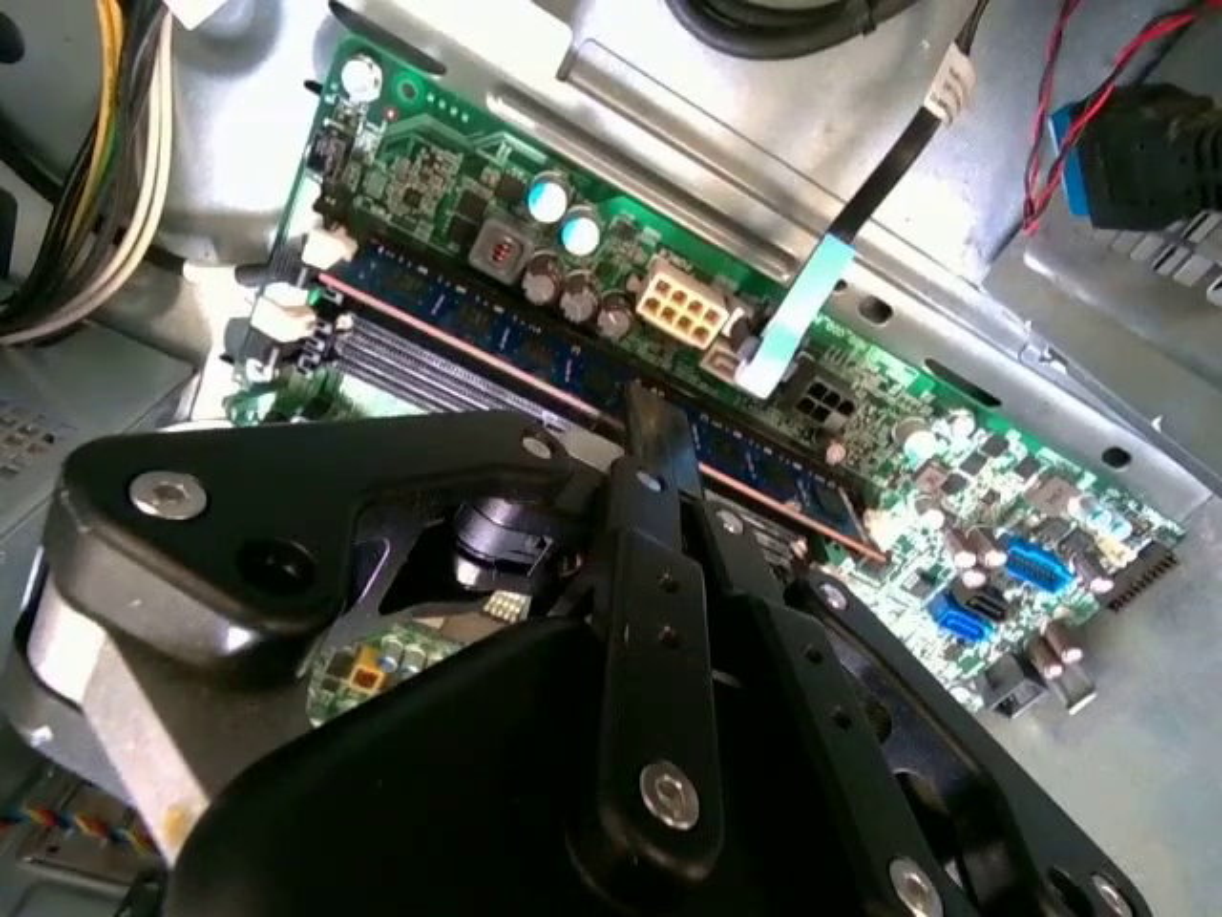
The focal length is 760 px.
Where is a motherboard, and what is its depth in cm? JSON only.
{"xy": [489, 276], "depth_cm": 17.0}
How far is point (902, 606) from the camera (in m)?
0.222
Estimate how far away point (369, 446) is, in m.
0.092
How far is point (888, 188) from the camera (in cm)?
15.9
